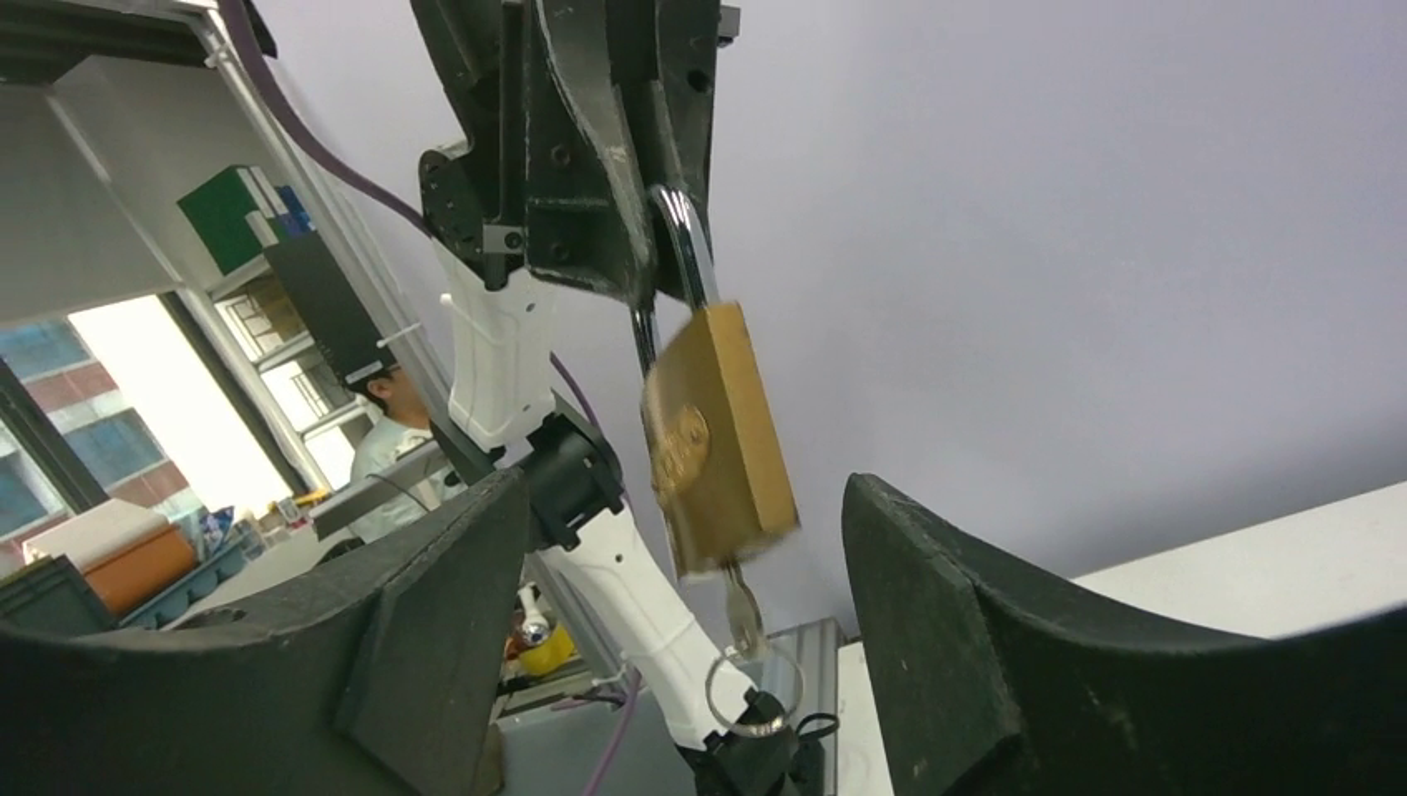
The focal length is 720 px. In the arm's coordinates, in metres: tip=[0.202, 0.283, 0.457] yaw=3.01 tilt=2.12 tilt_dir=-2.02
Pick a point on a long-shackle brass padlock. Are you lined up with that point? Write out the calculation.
Long-shackle brass padlock: at (720, 481)
Spot straight below the gripper: (694, 505)
Error right in the picture ≈ 0.007 m
Error up in the picture ≈ -0.003 m
Picture right, in the arm's axes = (cos(yaw), sin(yaw)) = (cos(3.01), sin(3.01)) = (-0.991, 0.131)
Picture up, in the arm's axes = (-sin(yaw), cos(yaw)) = (-0.131, -0.991)
Move = error right × picture right + error up × picture up = 0.007 × (-0.991, 0.131) + (-0.003) × (-0.131, -0.991) = (-0.007, 0.004) m
Goal = tip + move = (0.202, 0.283) + (-0.007, 0.004) = (0.195, 0.287) m
Length of the move = √((-0.007)² + 0.004²) = 0.008 m
Lined up (within 0.02 m)? 0.008 < 0.02, so yes
